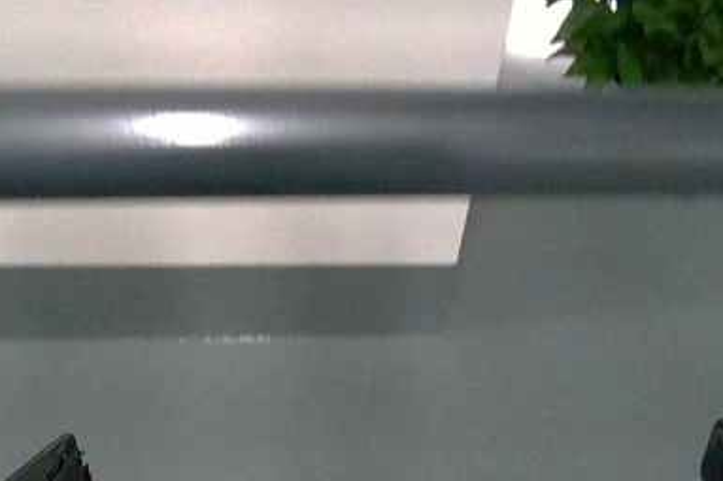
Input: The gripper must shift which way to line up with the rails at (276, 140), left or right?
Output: Left, as far as I can tell.
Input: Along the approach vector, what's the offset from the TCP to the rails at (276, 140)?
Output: 7 cm ahead.
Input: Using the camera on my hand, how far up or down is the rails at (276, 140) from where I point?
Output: Move 2 cm up.
